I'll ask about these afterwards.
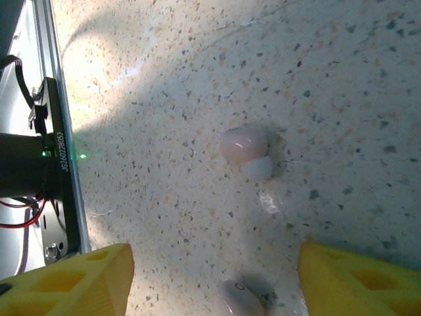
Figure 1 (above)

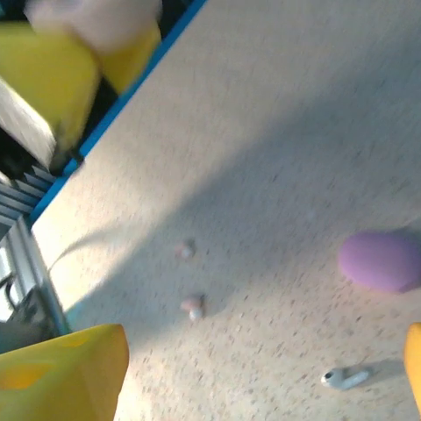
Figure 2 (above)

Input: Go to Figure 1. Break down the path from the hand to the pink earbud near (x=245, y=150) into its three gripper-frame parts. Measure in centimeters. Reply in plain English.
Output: 1.2 cm to the right, 3.0 cm up and 2.6 cm forward in the hand's frame.
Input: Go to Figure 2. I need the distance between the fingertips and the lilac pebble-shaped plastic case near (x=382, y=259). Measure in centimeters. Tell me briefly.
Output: I estimate 16.8 cm.
